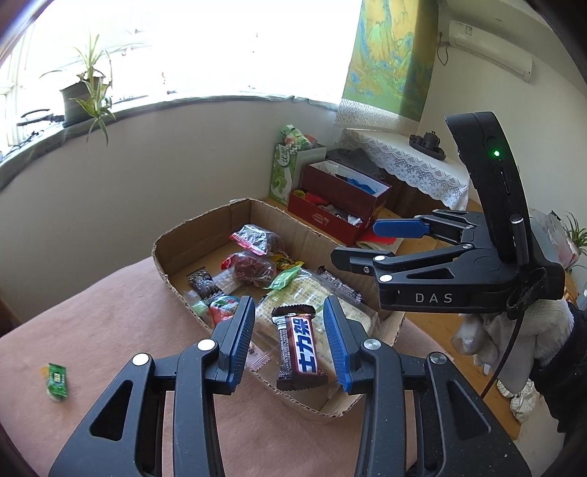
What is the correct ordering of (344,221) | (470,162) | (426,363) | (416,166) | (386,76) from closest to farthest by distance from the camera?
(426,363)
(470,162)
(344,221)
(416,166)
(386,76)

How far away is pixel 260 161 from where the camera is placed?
2.711ft

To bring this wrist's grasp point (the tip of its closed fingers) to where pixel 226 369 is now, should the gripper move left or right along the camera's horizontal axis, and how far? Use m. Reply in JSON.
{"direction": "left", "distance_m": 0.023}

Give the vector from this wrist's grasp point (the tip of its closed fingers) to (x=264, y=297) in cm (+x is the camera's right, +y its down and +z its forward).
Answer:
(-2.6, 2.2, 9.9)

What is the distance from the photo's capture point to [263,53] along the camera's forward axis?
0.610 metres

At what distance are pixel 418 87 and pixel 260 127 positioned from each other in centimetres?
157.1

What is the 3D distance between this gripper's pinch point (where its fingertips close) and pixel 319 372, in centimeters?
7.6

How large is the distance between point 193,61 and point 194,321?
2.461 ft

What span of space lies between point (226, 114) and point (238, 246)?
51.6 centimetres

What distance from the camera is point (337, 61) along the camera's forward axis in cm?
81.6

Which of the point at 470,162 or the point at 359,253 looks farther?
the point at 359,253

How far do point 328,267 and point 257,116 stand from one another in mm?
646

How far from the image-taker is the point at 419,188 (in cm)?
88.8

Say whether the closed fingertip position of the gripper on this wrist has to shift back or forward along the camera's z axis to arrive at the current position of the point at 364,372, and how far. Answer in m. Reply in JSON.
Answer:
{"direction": "back", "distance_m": 0.063}

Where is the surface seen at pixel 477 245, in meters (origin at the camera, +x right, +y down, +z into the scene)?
(0.117, 0.001, 0.105)

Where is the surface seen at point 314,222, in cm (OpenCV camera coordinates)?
(9.2, -7.8, 83.7)

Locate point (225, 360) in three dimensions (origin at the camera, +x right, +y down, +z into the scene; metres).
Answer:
(-0.023, 0.042, 0.072)

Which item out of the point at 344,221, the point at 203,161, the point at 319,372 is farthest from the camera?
the point at 344,221

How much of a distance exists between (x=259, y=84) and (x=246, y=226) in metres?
0.704

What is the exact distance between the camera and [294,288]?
0.232 meters

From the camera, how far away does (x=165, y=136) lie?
20.26 inches

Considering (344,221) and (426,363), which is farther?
(344,221)

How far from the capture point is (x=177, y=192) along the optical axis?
0.644 meters

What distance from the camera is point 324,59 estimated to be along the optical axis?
771mm

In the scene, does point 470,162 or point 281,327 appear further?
point 281,327

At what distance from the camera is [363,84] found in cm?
90.0

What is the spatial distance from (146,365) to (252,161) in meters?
0.826
